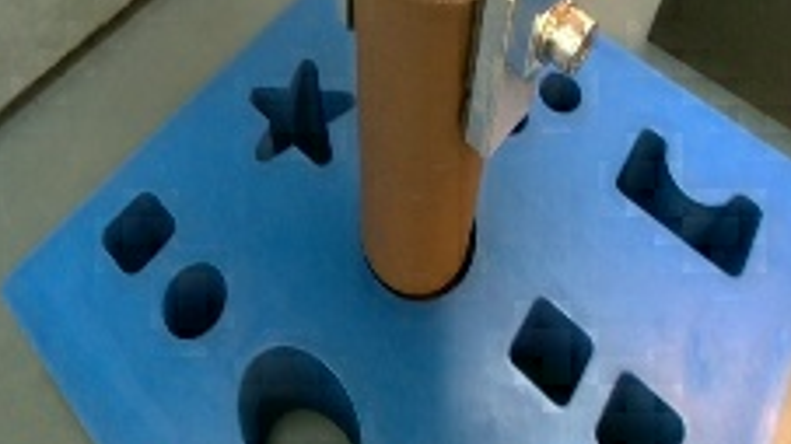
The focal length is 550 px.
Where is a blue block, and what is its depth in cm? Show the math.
Location: (589, 417)
Edges: (42, 244), (778, 402)
Size in pixels = √((778 - 42)² + (402 - 244)²) = 753 px
True size ≈ 25.8 cm
Depth = focal length · true size / size in pixels = 550 · 25.8 / 753 = 18.8 cm
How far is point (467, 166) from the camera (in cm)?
15.7
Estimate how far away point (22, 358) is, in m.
0.232
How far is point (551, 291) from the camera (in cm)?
19.3
